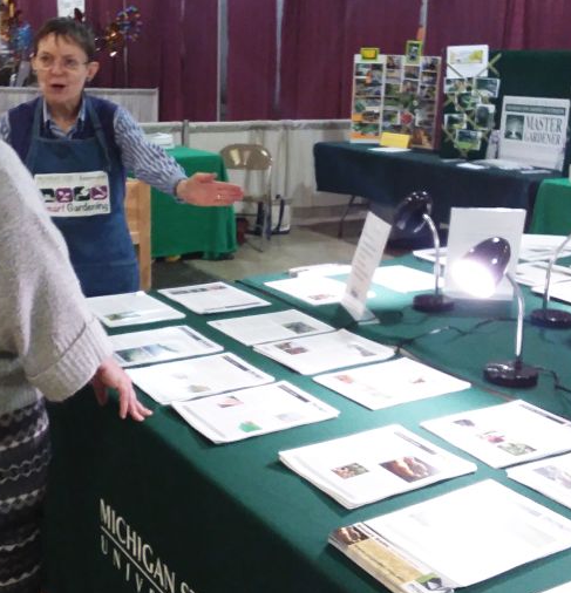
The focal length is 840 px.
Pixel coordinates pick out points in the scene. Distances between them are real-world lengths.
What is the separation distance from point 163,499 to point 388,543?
473 millimetres

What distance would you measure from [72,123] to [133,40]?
8269 mm

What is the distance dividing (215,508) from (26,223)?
513 mm

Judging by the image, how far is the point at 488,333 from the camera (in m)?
1.95

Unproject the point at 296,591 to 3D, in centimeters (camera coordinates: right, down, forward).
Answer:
(1, 38, 106)

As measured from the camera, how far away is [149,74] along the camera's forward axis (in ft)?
32.8

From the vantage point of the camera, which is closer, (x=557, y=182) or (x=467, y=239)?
(x=467, y=239)

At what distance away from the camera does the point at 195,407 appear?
149cm

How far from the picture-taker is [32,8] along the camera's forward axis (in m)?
11.7

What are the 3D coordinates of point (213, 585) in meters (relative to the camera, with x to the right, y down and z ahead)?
(-0.11, 0.44, 1.26)

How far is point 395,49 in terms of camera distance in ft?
22.9

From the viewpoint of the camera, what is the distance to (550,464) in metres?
1.29

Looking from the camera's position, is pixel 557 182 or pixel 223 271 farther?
pixel 223 271

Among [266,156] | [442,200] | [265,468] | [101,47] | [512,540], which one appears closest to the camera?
[512,540]

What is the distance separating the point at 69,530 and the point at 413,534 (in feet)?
3.32

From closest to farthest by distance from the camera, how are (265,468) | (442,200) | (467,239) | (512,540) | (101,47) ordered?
(512,540) < (265,468) < (467,239) < (442,200) < (101,47)

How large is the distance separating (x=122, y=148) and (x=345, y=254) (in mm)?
3870

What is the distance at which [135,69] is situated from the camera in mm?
10265

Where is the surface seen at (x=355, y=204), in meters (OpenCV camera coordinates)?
(0.63, -0.82, 7.64)

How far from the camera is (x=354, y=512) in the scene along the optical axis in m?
1.15

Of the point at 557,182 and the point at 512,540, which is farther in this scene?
the point at 557,182

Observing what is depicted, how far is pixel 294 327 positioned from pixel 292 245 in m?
4.36

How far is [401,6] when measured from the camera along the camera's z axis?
22.5 ft
